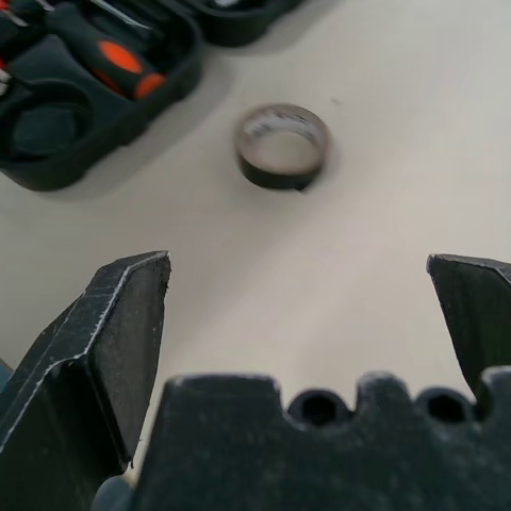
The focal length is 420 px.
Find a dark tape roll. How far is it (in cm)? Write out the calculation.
Position in the image: (281, 117)
Endpoints: (235, 144), (327, 148)
Apparent span = √((327 − 235)² + (148 − 144)²) = 92 px
Actual span ≈ 5.3 cm
Distance from the camera = focal length × actual span / apparent span = 420 × 5.3 / 92 = 24.2 cm
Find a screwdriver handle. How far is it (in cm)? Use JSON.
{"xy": [118, 66], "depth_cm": 24.3}
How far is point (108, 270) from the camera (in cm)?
7.6
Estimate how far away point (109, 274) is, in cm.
7.5
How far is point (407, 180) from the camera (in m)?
0.249
